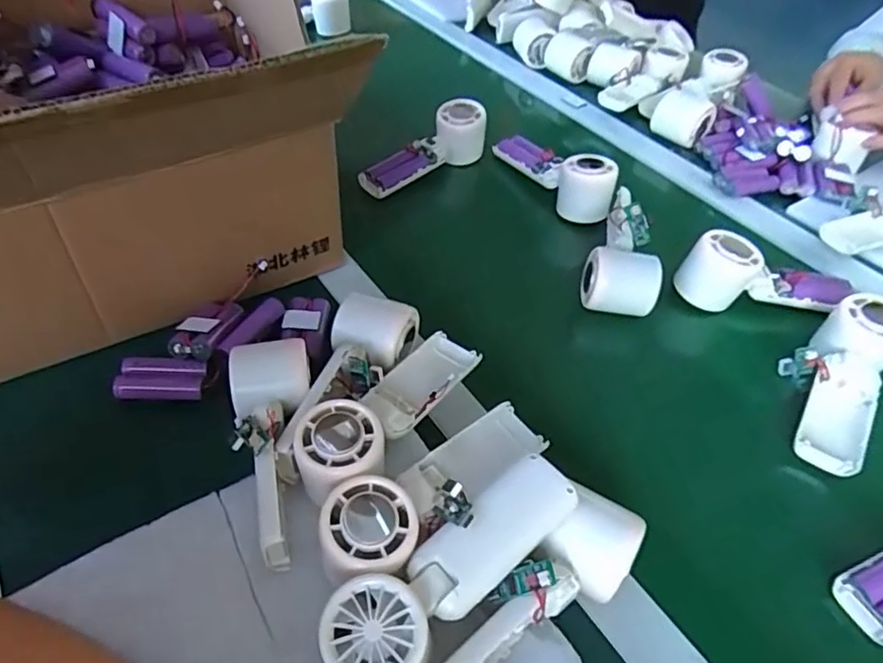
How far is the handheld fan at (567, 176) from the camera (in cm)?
67.1
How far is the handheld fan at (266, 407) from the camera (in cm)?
40.7
